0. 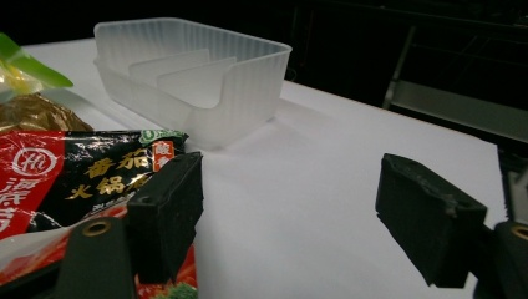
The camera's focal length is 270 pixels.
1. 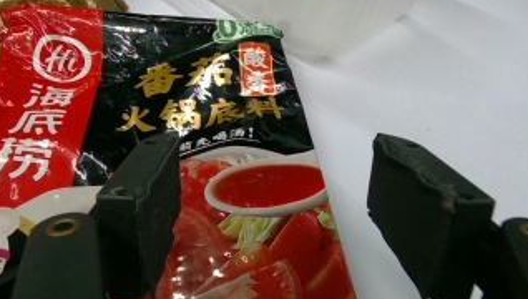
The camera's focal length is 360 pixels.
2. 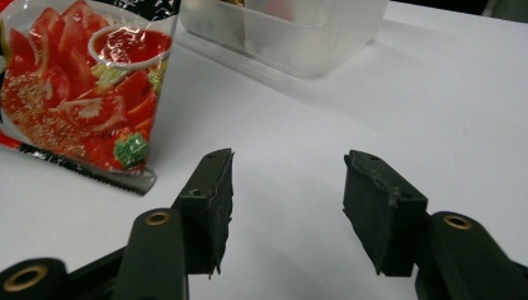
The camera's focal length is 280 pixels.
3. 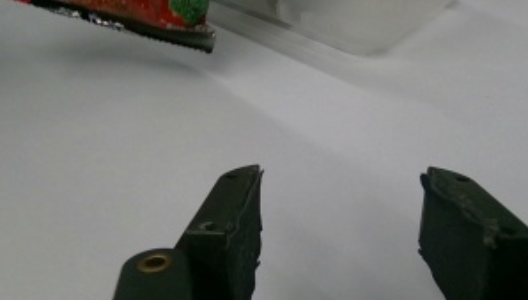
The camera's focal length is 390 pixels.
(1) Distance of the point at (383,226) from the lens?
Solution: 15.6 cm.
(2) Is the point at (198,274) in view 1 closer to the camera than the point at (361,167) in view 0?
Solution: Yes.
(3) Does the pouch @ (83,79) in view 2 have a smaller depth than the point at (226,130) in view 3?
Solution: Yes.
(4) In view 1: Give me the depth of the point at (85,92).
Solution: 16.1 cm.
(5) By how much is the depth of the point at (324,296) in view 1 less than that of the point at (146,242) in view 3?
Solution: 5.8 cm.
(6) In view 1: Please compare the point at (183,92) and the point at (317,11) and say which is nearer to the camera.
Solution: The point at (183,92).
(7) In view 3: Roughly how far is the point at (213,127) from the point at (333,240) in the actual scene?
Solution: 10.0 cm.
